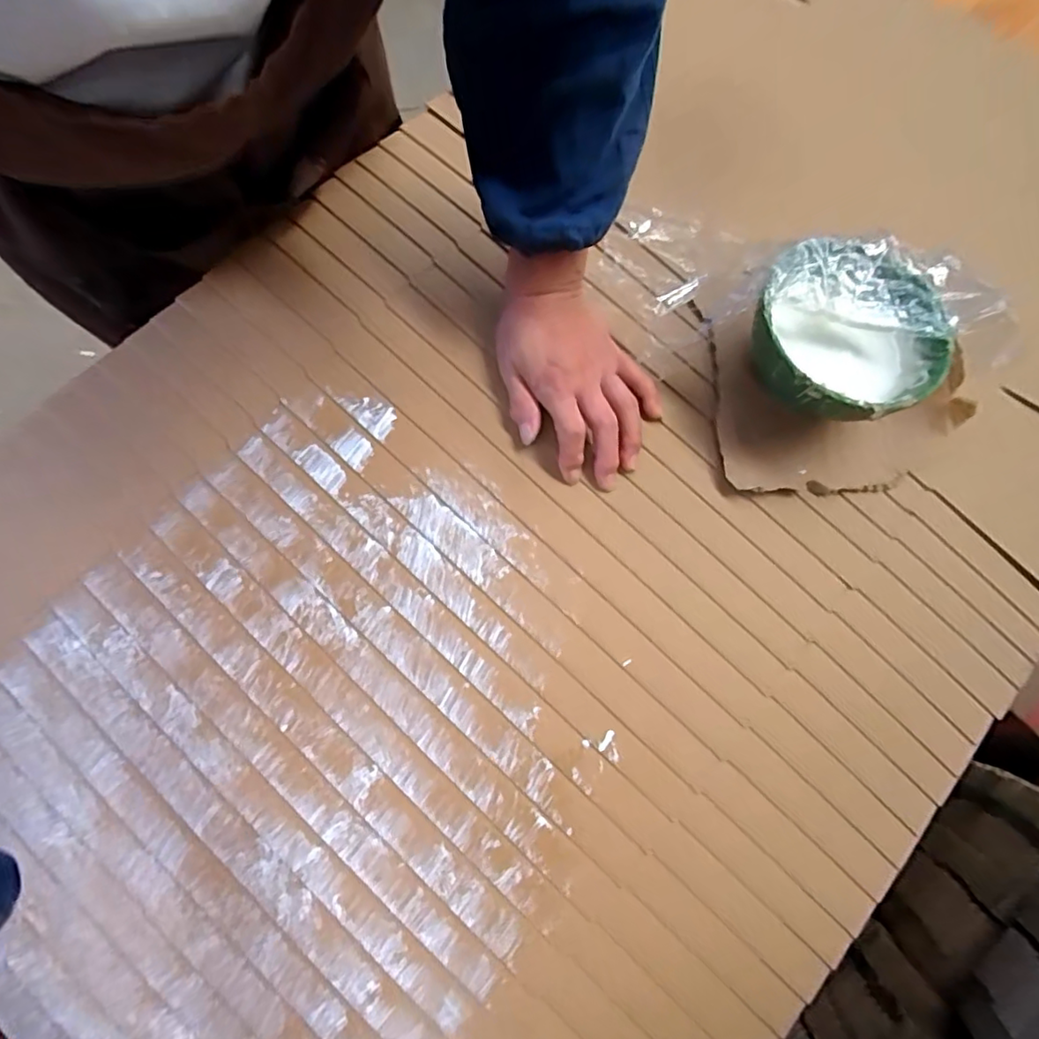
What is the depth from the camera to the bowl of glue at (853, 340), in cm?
41.9
